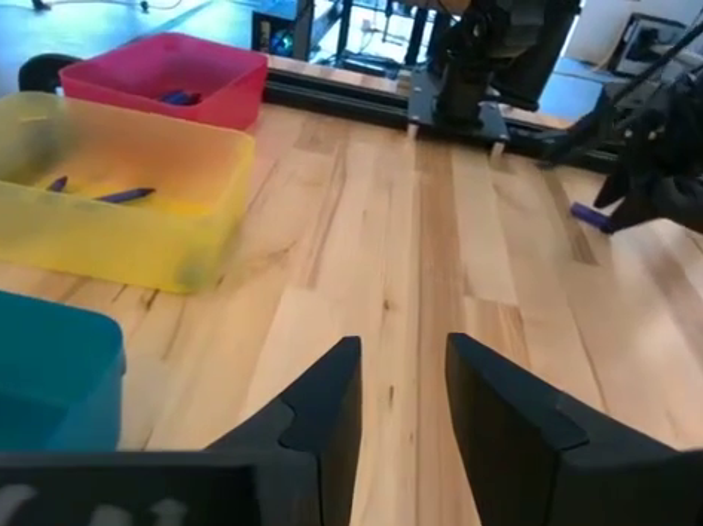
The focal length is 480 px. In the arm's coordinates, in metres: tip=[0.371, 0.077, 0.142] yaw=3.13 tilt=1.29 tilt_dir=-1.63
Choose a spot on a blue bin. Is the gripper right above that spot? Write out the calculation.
Blue bin: at (0, 363)
Where the gripper would land: below the picture
Gap right in the picture ≈ -0.167 m
Gap up in the picture ≈ 0.083 m
Picture right, in the arm's axes = (cos(yaw), sin(yaw)) = (cos(3.13), sin(3.13)) = (-1.000, 0.012)
Picture up, in the arm's axes = (-sin(yaw), cos(yaw)) = (-0.012, -1.000)
Move = gap right × picture right + gap up × picture up = -0.167 × (-1.000, 0.012) + 0.083 × (-0.012, -1.000) = (0.166, -0.085) m
New position = tip + move = (0.371, 0.077) + (0.166, -0.085) = (0.537, -0.008) m
Distance to move = √(0.166² + (-0.085)²) = 0.186 m
Lined up (within 0.02 m)? 0.186 ≥ 0.02, so no
